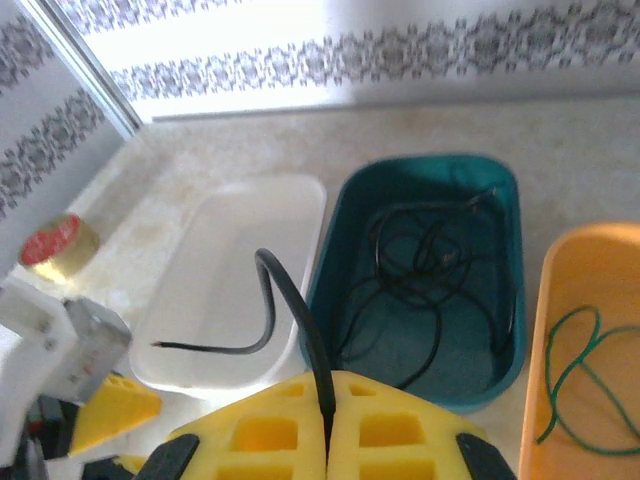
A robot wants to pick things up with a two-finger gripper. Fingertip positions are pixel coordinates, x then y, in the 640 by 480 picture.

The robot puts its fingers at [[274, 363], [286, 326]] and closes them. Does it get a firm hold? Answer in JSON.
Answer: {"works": true}

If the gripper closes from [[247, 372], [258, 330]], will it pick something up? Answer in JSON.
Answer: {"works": true}

